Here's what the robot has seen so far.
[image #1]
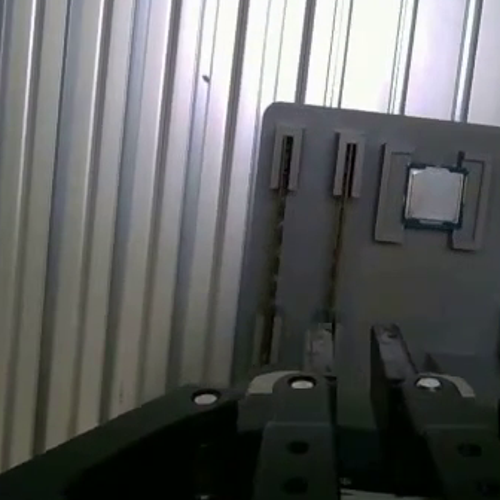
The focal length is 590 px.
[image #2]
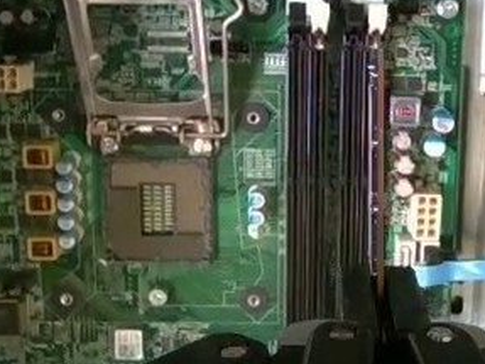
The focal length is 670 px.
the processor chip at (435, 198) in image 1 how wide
Roughly 3.3 cm.

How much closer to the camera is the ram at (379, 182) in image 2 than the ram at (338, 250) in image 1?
9.1 cm.

